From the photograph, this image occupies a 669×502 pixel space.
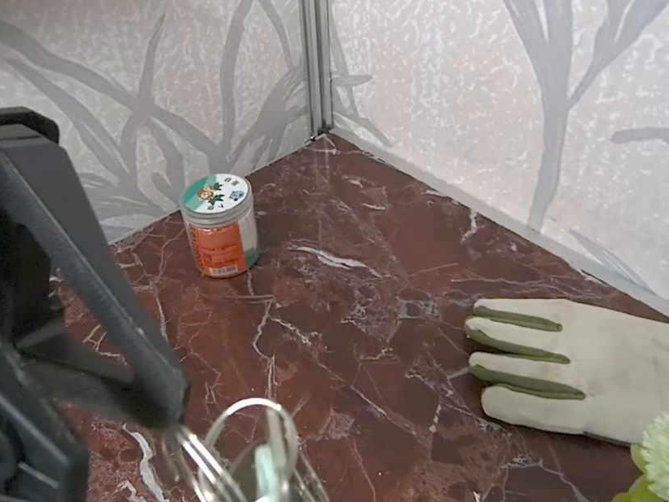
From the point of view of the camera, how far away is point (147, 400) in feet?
0.414

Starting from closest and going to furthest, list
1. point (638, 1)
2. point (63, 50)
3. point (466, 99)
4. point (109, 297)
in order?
point (109, 297)
point (638, 1)
point (63, 50)
point (466, 99)

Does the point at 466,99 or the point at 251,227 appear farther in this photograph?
the point at 466,99

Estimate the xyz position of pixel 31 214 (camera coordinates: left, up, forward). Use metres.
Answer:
(0.078, 0.009, 0.132)

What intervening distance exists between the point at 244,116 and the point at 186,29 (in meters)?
0.164

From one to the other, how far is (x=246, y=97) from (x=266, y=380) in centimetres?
45.8

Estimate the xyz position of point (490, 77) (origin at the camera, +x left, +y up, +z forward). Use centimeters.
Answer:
(-18.1, 19.4, 67.2)

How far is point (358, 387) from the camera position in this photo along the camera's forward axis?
1.750 ft

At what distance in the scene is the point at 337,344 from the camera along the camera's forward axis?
0.571 meters

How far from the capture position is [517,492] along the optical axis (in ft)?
1.508

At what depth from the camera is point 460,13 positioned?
2.173ft

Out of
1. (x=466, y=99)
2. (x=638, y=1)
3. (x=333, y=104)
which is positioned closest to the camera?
(x=638, y=1)

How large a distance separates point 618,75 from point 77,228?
56.9 cm

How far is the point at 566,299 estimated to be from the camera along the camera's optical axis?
0.607 meters

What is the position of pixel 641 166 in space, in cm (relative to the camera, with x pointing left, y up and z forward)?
(-30.3, 8.1, 58.7)

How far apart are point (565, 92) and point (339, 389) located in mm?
378

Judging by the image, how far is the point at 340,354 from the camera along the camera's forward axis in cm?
56.2

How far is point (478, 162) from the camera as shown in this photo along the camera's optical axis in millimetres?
741

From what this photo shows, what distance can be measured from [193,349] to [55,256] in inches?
18.06

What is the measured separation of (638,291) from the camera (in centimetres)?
62.8

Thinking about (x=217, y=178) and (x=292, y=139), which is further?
(x=292, y=139)

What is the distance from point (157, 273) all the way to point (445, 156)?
1.370 ft
